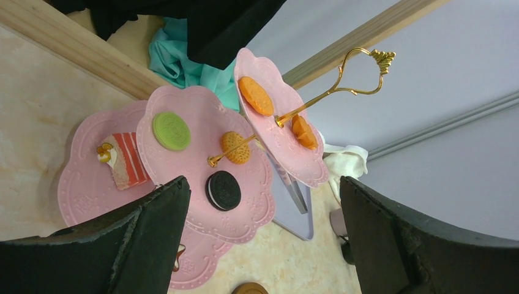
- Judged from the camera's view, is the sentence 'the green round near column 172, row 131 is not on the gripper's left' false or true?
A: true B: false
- B
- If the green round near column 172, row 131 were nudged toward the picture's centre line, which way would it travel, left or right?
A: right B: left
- A
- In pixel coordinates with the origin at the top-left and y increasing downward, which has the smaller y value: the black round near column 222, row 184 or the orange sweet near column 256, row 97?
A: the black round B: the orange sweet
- B
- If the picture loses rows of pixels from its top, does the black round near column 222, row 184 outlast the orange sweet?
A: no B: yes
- B
